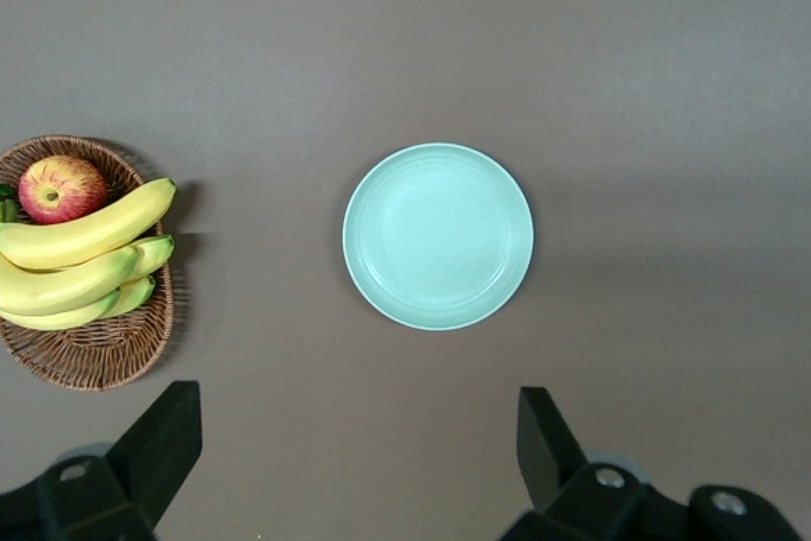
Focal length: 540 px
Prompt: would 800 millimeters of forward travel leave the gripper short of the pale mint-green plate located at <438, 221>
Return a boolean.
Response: false

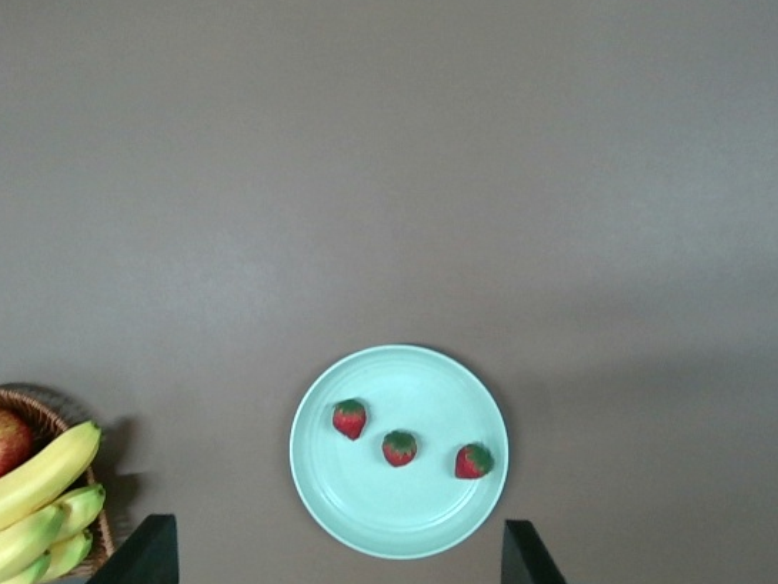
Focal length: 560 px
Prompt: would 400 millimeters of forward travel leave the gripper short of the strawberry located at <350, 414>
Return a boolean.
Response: false

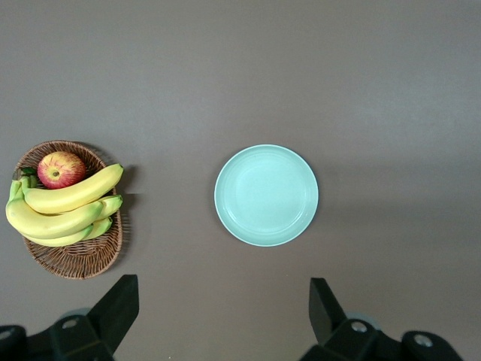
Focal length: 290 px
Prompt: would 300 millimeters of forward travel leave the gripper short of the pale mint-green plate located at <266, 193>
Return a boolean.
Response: true

